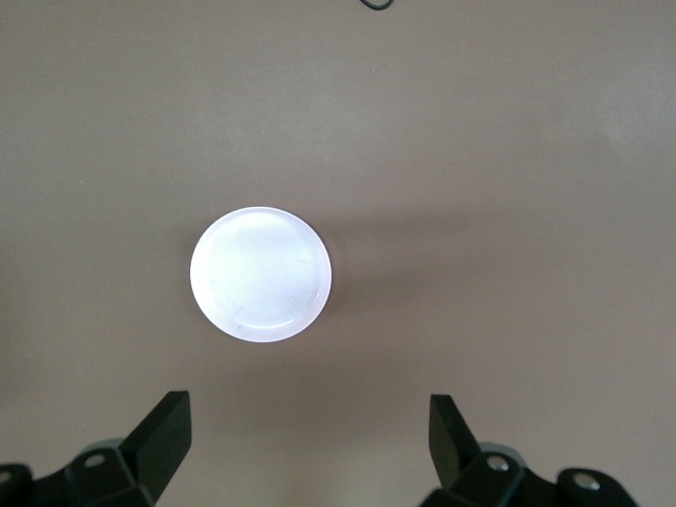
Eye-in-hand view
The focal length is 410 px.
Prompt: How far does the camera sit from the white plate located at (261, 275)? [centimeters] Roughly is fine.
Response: Around 56cm.

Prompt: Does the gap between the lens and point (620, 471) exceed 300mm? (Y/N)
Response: Y.

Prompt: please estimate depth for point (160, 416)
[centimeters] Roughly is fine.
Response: Roughly 13cm from the viewpoint.

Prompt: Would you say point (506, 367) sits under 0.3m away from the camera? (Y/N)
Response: N.

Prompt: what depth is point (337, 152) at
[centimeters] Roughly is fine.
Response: I'd say 54cm.

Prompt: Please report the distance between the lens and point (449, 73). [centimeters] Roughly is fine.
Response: Somewhere near 52cm.

